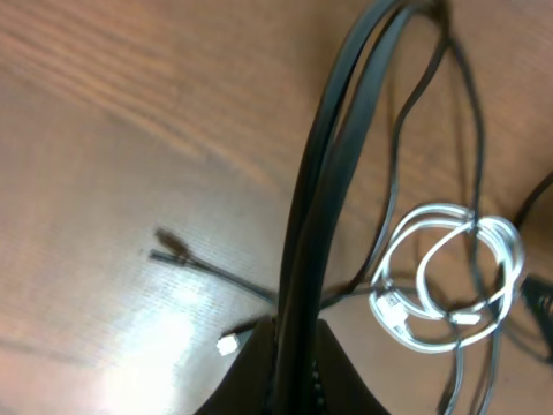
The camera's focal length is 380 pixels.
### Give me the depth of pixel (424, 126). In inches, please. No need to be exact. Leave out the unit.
11

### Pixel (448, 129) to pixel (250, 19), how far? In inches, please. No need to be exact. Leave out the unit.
7

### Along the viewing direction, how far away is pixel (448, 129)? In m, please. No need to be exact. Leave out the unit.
0.28

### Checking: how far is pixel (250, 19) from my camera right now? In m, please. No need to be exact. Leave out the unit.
0.27

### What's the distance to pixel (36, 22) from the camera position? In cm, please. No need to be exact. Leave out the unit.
27

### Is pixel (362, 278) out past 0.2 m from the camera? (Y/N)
Y.

